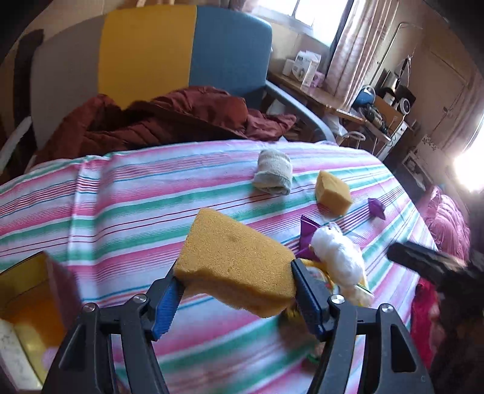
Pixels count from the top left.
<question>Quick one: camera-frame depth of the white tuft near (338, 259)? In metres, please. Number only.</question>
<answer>0.16</answer>
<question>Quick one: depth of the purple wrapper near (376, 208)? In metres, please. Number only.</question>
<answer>0.31</answer>
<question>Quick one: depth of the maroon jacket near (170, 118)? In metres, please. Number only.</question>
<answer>0.34</answer>
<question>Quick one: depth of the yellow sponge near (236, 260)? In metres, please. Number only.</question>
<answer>0.10</answer>
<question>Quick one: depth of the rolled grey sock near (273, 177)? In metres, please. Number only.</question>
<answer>0.25</answer>
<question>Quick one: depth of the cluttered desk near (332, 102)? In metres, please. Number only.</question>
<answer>0.85</answer>
